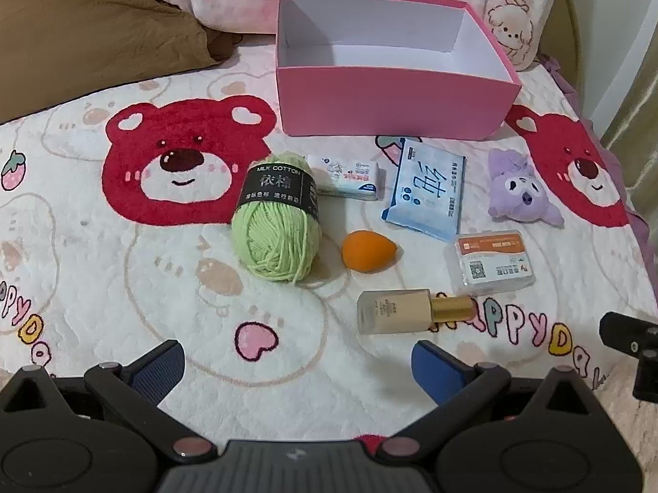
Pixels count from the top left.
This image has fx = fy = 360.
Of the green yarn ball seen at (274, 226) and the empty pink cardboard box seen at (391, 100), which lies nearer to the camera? green yarn ball
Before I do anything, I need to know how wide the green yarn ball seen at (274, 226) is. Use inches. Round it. 3
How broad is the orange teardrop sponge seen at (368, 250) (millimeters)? 40
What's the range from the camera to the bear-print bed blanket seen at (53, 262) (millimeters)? 354
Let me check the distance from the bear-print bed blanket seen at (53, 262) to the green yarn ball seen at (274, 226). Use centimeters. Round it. 28
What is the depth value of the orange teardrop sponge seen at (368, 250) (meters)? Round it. 0.32
